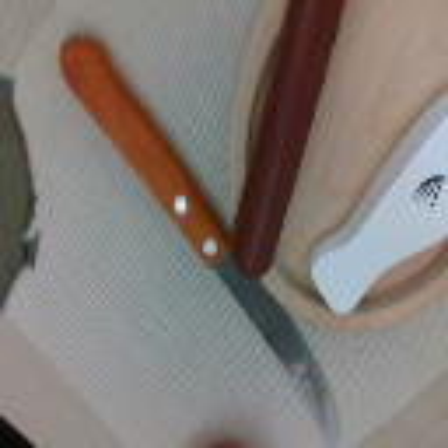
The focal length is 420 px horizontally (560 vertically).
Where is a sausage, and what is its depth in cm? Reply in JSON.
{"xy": [288, 124], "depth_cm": 17.4}
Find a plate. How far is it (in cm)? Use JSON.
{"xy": [376, 78], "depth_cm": 19.0}
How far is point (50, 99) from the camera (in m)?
0.204
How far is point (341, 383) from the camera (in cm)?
24.1
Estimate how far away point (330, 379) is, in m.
0.240
